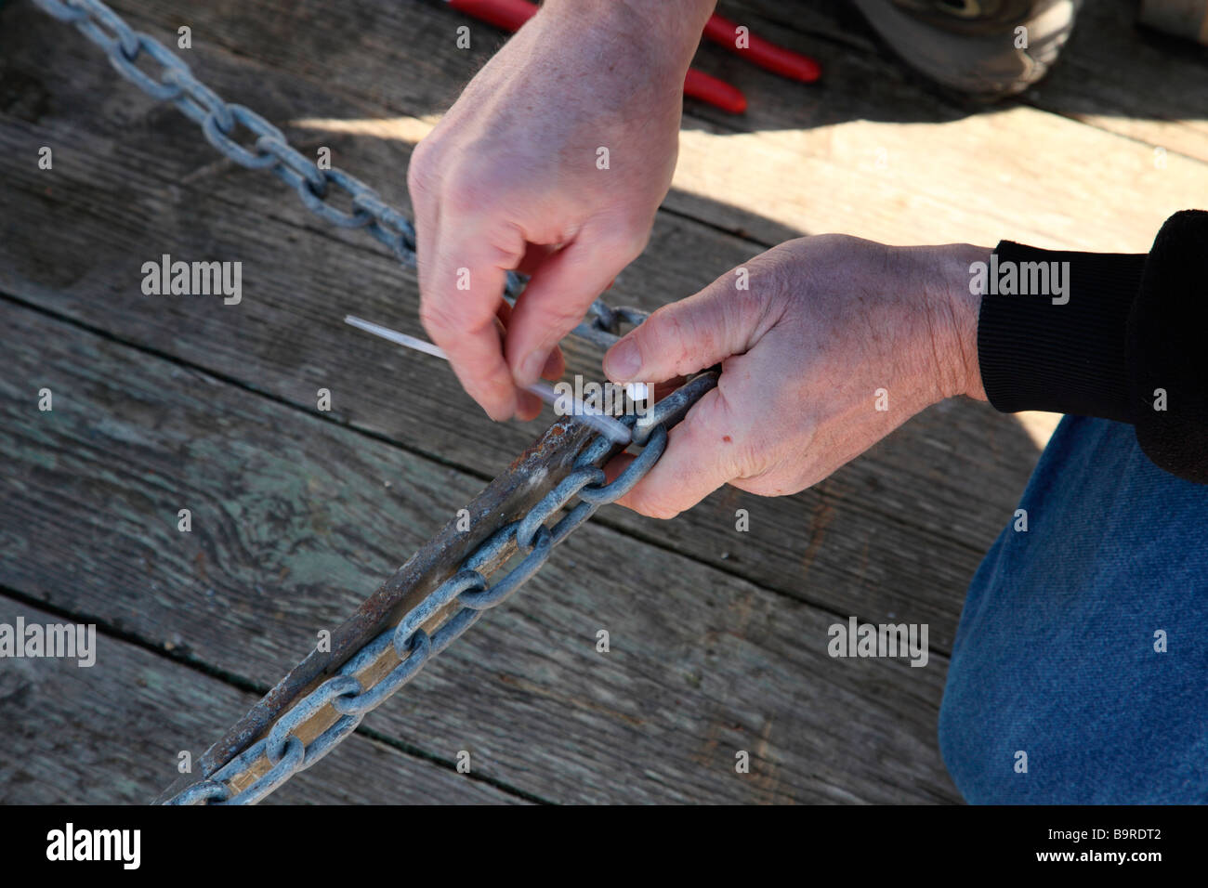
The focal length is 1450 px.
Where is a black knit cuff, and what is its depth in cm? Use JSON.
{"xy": [1056, 330], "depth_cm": 64.8}
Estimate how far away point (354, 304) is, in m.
0.870
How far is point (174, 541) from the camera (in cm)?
80.7
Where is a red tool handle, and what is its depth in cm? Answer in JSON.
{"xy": [762, 51], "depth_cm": 96.3}
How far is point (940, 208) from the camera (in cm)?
92.9
